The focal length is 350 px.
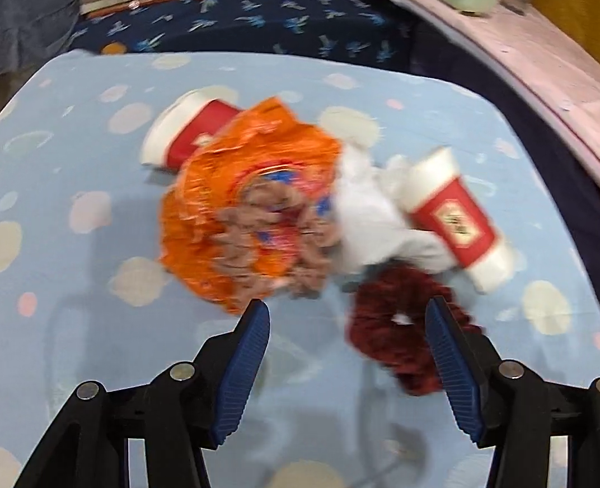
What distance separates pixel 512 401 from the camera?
0.200ft

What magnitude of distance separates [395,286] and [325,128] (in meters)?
0.172

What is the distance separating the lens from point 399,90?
36.5 centimetres

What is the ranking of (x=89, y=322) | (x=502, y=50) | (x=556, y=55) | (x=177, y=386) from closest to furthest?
(x=177, y=386) → (x=89, y=322) → (x=502, y=50) → (x=556, y=55)

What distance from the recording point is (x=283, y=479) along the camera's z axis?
6.10 inches

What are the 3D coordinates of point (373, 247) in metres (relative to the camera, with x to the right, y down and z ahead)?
(0.041, 0.002, 0.190)

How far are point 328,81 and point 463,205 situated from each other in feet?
0.785

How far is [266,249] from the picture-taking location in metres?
0.200

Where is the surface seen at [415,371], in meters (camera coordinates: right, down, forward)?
(0.063, 0.073, 0.177)

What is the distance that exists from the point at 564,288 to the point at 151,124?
40.4 cm

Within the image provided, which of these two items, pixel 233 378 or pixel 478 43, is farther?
pixel 478 43

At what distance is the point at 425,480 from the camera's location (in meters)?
0.156

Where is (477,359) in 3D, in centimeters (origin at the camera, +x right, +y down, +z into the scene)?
(4.5, 3.1, 7.8)

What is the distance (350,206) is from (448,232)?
0.206 feet

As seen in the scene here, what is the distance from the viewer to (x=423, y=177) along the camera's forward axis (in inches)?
7.65

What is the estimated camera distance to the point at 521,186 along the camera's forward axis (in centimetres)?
30.3

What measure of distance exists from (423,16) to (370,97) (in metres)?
0.348

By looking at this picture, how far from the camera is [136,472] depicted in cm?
14.5

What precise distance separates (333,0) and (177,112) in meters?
0.597

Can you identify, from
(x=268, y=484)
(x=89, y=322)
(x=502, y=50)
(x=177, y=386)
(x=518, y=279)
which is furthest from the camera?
(x=502, y=50)

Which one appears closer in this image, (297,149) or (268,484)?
(268,484)

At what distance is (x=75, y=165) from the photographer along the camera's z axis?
0.253 meters

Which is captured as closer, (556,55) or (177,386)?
(177,386)
